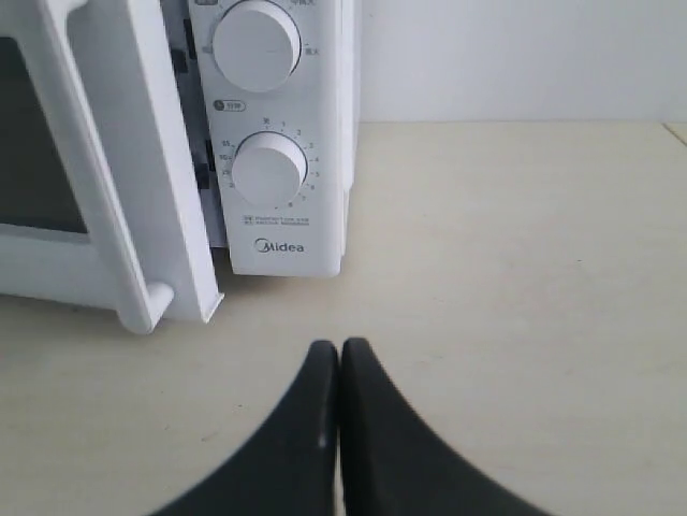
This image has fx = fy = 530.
please estimate depth for the white wall at (514, 55)
Round it. 24 inches
What depth would a depth sensor at the camera report for the knob panel at (269, 172)? Round it. 13 inches
Along the viewing direction, how far away is point (393, 350)? Round it. 14 inches
Distance of point (262, 174) from the lens? Round it. 13 inches
Is point (627, 341) more than 5.6 inches from where the picture was taken? Answer yes or no. Yes
